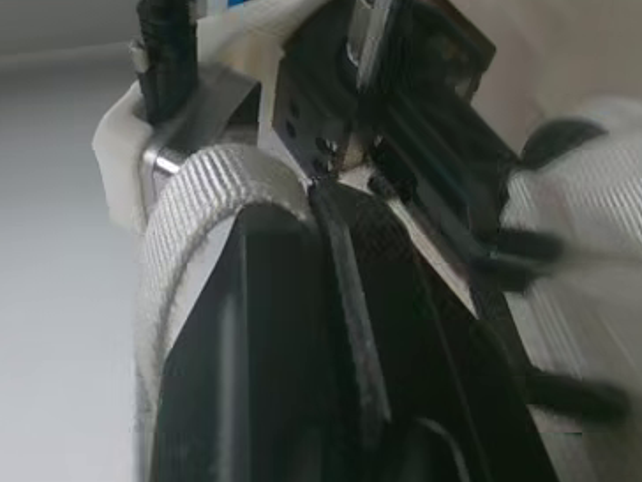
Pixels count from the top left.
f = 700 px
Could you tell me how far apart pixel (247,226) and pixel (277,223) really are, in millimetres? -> About 4mm.
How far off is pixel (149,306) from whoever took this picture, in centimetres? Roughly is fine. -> About 9cm.
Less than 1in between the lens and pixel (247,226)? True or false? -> False.
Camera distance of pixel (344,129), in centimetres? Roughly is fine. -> About 18cm.
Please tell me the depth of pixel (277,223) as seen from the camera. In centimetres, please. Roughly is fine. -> About 7cm.
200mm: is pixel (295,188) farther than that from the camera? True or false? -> False.
